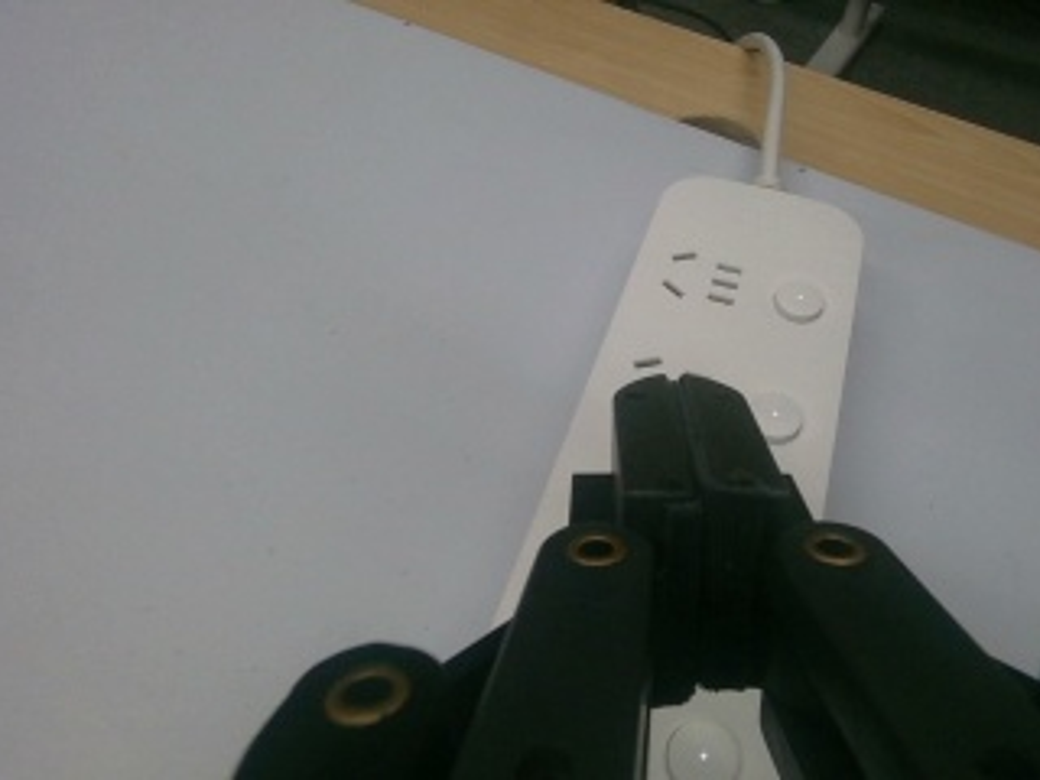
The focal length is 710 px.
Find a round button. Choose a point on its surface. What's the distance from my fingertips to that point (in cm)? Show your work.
Where the fingertips would meet: pixel (652, 430), depth: about 11.2 cm
Round button: pixel (700, 749), depth: about 14.0 cm
Ahead = object depth - fingertip depth = 14.0 - 11.2 = 2.8 cm
Right of the fingertips: about 1.2 cm
Down from the fingertips: about 6.5 cm
Total distance = sqrt(ahead^2 + right^2 + down^2) = sqrt(2.8^2 + 1.2^2 + 6.5^2) = 7.2 cm
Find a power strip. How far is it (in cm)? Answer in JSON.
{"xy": [732, 316], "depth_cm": 20.4}
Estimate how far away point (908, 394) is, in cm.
22.6
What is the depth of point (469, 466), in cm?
20.8
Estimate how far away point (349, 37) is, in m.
0.329
